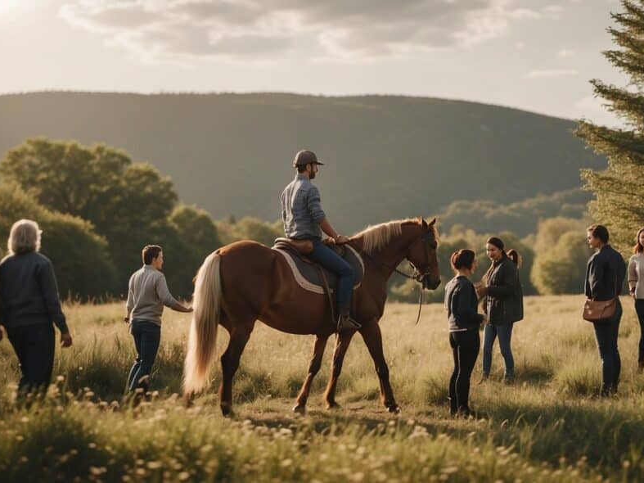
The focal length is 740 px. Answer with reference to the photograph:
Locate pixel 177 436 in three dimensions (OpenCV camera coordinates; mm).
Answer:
(-1140, 1537, 5844)

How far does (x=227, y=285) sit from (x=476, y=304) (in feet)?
9.58

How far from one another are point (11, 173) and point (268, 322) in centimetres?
4694

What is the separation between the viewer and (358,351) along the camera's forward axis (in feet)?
45.2

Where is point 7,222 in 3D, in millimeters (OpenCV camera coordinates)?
(-17879, -1094, 42419)

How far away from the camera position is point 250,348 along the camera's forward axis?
13.9 m

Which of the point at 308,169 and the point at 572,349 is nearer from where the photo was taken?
the point at 308,169

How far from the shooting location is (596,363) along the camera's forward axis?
11.2 meters

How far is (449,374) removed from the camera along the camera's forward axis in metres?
10.6

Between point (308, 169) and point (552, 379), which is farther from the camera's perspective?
point (552, 379)

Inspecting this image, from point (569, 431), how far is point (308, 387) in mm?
3329

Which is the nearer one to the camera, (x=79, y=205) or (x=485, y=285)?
(x=485, y=285)

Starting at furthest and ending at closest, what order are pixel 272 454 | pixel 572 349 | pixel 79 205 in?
pixel 79 205, pixel 572 349, pixel 272 454

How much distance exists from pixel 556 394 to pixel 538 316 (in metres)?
14.4

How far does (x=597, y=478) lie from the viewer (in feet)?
18.6

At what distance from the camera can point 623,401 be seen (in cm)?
887

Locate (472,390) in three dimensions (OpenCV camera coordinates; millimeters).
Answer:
(2175, 2157, 10631)

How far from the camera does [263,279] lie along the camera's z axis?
28.6 feet

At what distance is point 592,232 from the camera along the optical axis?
10.1m

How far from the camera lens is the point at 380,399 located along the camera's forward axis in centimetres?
1021

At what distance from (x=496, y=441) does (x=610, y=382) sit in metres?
3.92

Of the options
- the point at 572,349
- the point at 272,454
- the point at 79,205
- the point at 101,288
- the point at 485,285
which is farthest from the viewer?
the point at 79,205

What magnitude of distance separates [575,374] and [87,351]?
7.36m
